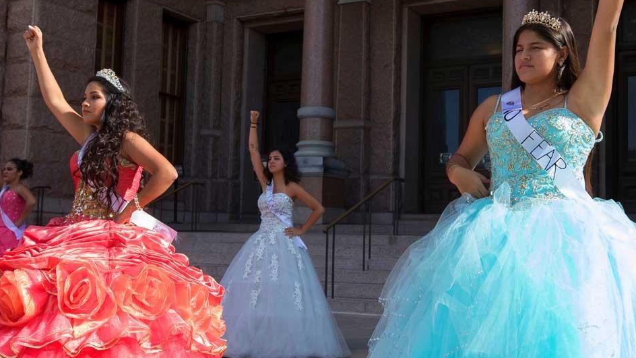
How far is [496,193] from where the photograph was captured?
270 cm

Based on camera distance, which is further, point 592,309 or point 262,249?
point 262,249

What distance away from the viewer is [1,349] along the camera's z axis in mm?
3373

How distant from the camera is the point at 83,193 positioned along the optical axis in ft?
13.6

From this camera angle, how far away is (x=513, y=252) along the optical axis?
2.35 meters

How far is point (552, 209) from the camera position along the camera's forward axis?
250 cm

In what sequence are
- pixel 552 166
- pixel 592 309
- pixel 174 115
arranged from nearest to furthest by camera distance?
pixel 592 309 → pixel 552 166 → pixel 174 115

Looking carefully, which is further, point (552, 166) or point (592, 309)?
point (552, 166)

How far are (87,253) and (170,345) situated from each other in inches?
22.9

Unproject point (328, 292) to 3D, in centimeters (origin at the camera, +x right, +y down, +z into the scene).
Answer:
(16, 161, 1070)

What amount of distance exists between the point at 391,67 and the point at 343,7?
166 cm

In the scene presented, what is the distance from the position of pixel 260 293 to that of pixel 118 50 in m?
10.5

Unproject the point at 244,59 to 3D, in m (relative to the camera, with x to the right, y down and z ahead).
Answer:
(-1.60, -2.68, 17.94)

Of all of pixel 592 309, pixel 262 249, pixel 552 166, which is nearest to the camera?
pixel 592 309

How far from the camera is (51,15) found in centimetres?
1407

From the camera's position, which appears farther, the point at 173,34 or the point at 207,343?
the point at 173,34

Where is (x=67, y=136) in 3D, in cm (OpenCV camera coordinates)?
(-441, -71, 1440)

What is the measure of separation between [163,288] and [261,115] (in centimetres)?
1478

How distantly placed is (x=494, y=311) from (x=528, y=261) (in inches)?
8.0

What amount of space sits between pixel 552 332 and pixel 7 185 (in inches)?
331

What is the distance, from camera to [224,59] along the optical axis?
17984 millimetres

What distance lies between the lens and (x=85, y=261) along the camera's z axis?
3637 mm

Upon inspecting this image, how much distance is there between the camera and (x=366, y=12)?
1592 cm
